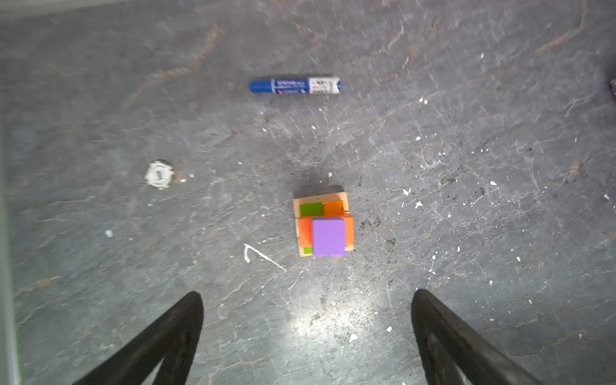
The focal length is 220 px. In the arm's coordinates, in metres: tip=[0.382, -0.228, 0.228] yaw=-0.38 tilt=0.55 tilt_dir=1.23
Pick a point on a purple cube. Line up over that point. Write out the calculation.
Purple cube: at (328, 227)
Going straight down, the gripper lands at: (308, 244)
Gap right in the image ≈ 0.018 m
Gap up in the image ≈ 0.021 m
Image right, in the arm's axes = (cos(yaw), sin(yaw)) = (cos(-0.38), sin(-0.38)) = (0.929, -0.371)
Image up, in the arm's axes = (-sin(yaw), cos(yaw)) = (0.371, 0.929)
Move = gap right · image right + gap up · image up = 0.018 · (0.929, -0.371) + 0.021 · (0.371, 0.929) = (0.025, 0.013) m
Target = tip + move = (0.382, -0.228) + (0.025, 0.013) = (0.407, -0.215) m
Distance to move = √(0.025² + 0.013²) = 0.028 m
Lined up already (within 0.02 m)? 0.028 ≥ 0.02, so no
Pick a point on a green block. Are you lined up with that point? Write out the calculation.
Green block: at (311, 209)
Going straight down, the gripper lands at: (308, 244)
Gap right in the image ≈ 0.004 m
Gap up in the image ≈ 0.035 m
Image right, in the arm's axes = (cos(yaw), sin(yaw)) = (cos(-0.38), sin(-0.38)) = (0.929, -0.371)
Image up, in the arm's axes = (-sin(yaw), cos(yaw)) = (0.371, 0.929)
Move = gap right · image right + gap up · image up = 0.004 · (0.929, -0.371) + 0.035 · (0.371, 0.929) = (0.017, 0.031) m
Target = tip + move = (0.382, -0.228) + (0.017, 0.031) = (0.399, -0.197) m
Distance to move = √(0.017² + 0.031²) = 0.035 m
Lined up (within 0.02 m)? 0.035 ≥ 0.02, so no
